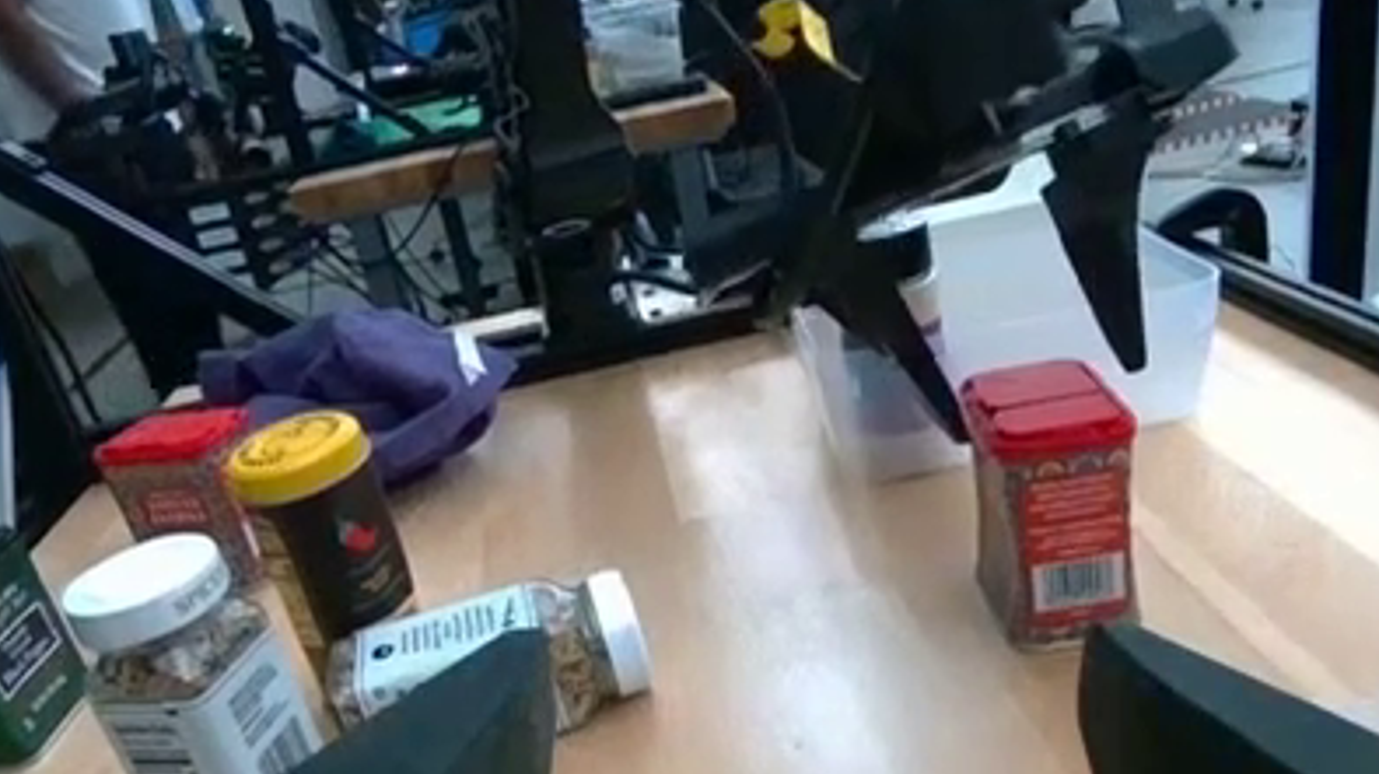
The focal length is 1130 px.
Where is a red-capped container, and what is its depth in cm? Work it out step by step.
Position in the image: (1048, 418)
Endpoints: (1046, 366), (1068, 641)
Size in pixels = sqrt((1068 - 1046)**2 + (641 - 366)**2) = 276 px
Real size ~ 9.9 cm
Distance from the camera = focal length * real size / size in pixels = 1130 * 9.9 / 276 = 40.5 cm
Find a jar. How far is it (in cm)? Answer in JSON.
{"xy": [201, 691], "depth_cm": 33.6}
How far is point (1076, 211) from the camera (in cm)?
37.1
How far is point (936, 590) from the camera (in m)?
0.447
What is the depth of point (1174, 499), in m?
0.475
